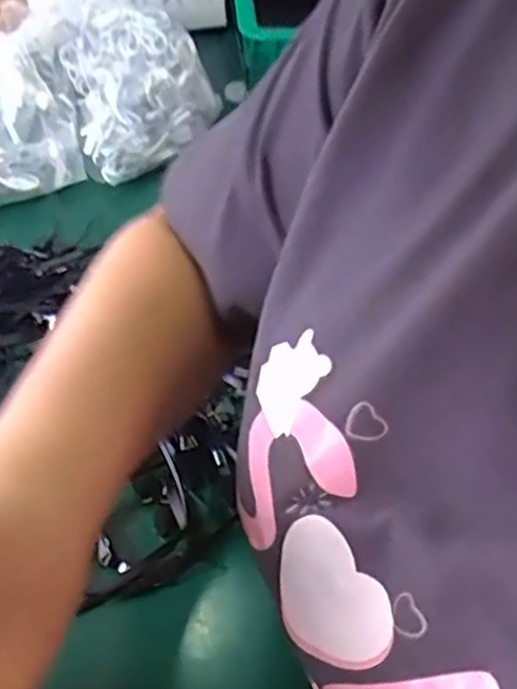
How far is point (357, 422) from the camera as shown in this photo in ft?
0.77

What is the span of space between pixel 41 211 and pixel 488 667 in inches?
21.57

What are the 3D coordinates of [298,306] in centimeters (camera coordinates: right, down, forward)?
(1.5, -1.2, 27.7)

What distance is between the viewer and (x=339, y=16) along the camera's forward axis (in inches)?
11.21

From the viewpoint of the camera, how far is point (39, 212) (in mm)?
635

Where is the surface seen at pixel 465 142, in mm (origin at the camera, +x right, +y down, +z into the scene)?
(62, -58, 236)

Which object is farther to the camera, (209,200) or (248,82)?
(248,82)

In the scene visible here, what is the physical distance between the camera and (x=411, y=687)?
8.03 inches

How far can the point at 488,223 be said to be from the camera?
0.22 meters

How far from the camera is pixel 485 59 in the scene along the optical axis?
0.23 metres

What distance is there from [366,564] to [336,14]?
19.6 cm

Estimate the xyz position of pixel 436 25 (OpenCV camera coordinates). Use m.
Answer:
(0.053, -0.092, 0.242)

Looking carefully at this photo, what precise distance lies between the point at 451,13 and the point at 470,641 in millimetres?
185

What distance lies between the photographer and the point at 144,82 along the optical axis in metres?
0.67

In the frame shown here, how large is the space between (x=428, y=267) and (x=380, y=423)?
0.05 meters

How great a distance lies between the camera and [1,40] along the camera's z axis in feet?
2.22

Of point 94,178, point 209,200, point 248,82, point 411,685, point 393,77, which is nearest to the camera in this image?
point 411,685

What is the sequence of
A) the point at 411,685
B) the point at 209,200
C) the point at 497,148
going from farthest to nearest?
the point at 209,200 > the point at 497,148 > the point at 411,685

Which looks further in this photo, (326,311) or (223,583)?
(223,583)

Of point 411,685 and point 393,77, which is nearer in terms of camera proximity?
point 411,685

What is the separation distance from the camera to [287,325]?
27.8 cm

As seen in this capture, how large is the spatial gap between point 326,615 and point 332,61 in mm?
198

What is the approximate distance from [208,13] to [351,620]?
0.72 meters
